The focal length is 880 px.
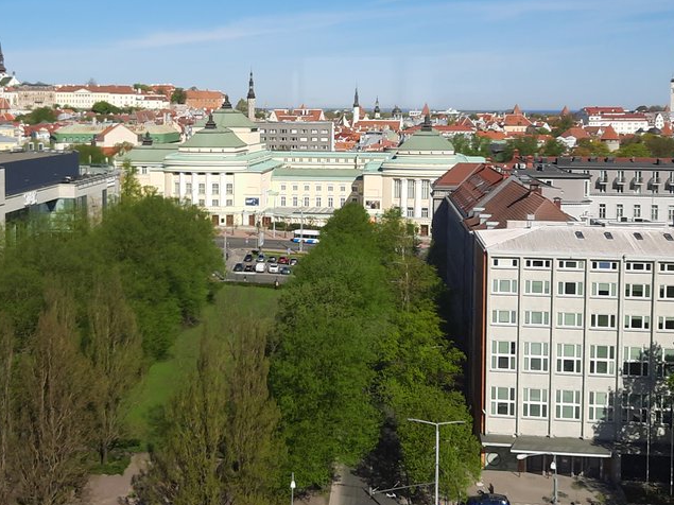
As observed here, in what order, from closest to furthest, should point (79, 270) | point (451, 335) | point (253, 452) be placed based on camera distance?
point (253, 452)
point (79, 270)
point (451, 335)

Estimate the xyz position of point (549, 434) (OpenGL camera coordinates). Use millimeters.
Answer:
(9075, -7779, -40196)

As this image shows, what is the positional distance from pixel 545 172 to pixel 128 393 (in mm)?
49625

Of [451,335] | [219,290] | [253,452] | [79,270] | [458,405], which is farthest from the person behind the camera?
[219,290]

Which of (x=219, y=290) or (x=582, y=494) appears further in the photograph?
(x=219, y=290)

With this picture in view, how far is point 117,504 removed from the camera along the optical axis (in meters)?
35.9

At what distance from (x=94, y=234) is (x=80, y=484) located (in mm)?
24778

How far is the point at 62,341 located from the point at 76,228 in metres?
25.1

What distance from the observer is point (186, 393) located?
3116 cm

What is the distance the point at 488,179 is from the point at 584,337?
34209mm

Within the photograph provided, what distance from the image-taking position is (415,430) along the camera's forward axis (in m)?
35.7

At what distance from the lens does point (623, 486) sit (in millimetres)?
38730

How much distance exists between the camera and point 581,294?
39.3 m

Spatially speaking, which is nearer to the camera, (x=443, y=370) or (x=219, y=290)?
(x=443, y=370)

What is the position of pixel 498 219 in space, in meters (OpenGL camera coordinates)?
(9.39, 2.04, -52.97)

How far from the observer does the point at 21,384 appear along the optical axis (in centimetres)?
3109

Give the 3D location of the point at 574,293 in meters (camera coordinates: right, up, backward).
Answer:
(10.14, -1.67, -39.44)

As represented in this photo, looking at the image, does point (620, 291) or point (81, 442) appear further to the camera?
point (620, 291)

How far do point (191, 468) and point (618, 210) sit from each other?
60.7m

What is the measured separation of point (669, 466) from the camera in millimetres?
39166

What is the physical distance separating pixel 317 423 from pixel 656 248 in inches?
658

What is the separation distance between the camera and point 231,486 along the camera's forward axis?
99.4 ft

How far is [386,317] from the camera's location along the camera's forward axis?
44730mm
